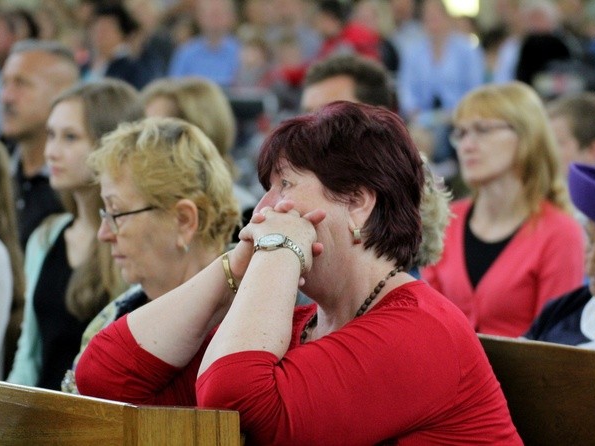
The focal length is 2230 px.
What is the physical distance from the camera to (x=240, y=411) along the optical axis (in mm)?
3753

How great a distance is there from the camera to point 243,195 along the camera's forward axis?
838 centimetres

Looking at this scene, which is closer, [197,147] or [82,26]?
[197,147]

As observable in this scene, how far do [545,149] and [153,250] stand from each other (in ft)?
11.1

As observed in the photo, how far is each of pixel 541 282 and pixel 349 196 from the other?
13.2ft

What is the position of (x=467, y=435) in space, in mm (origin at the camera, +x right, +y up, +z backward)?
(305, -382, -4000)

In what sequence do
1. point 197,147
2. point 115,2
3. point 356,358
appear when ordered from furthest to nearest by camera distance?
point 115,2
point 197,147
point 356,358

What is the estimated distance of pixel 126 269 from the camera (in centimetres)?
569

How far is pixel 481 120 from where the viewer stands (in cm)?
886

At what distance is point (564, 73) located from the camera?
16.6 meters

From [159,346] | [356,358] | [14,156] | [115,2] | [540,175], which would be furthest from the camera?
[115,2]

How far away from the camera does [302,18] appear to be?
2258 cm

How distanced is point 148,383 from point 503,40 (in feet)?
55.2

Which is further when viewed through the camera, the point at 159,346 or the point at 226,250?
the point at 226,250

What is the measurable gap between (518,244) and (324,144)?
14.2 feet

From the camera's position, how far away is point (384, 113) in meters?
4.29

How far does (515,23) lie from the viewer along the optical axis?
2112 centimetres

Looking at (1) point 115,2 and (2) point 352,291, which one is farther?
(1) point 115,2

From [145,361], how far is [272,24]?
1842 centimetres

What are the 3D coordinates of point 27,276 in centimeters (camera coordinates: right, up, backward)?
(-96, -19, -795)

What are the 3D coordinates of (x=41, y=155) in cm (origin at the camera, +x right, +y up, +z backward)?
(-123, 32, -1066)

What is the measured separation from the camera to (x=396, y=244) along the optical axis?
4.25 meters

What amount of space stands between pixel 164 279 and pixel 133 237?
141 mm
